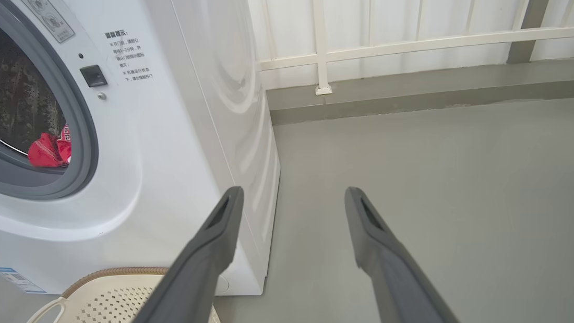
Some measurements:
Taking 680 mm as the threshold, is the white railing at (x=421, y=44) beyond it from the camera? yes
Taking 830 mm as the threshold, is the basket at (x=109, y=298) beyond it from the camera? no
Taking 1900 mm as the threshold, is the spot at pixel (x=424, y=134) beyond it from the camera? no
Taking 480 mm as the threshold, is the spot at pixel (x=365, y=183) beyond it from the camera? yes
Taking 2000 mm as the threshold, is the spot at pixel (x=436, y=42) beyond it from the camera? no
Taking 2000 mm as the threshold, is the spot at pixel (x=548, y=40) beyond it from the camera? no
